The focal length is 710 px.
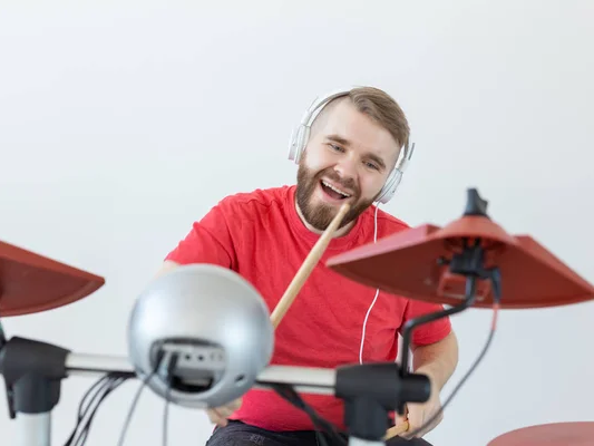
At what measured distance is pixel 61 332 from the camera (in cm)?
160

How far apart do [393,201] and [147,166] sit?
0.55 metres

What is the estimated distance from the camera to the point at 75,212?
158 centimetres

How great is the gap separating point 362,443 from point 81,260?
3.58 feet

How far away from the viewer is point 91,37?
1.58 metres

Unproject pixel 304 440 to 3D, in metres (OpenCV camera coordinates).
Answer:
(0.01, 0.34, 1.12)

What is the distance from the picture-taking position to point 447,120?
4.96 feet

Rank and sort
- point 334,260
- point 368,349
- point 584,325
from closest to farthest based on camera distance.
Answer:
point 334,260 < point 368,349 < point 584,325

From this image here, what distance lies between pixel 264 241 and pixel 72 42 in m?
0.71

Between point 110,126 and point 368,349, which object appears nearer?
point 368,349

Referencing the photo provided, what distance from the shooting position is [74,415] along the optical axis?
164 cm

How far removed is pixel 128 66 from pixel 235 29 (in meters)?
0.25

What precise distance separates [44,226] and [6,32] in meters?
0.44

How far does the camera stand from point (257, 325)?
60 centimetres

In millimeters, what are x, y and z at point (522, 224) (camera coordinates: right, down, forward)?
(468, 3, 1480)

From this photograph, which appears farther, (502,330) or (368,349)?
(502,330)

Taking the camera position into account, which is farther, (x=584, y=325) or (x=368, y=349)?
(x=584, y=325)

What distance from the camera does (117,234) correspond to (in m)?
1.58

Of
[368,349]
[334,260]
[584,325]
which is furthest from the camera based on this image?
[584,325]

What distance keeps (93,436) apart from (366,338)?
2.64ft

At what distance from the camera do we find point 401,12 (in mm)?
1524

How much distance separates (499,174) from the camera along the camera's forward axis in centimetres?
149

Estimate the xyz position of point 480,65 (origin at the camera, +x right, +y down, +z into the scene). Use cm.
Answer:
(39, -33, 150)
